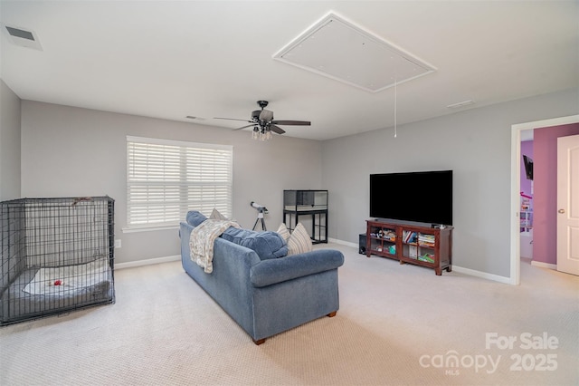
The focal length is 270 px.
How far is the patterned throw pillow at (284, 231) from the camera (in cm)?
264.9
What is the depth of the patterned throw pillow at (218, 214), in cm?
402.1
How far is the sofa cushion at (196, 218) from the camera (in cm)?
372.6
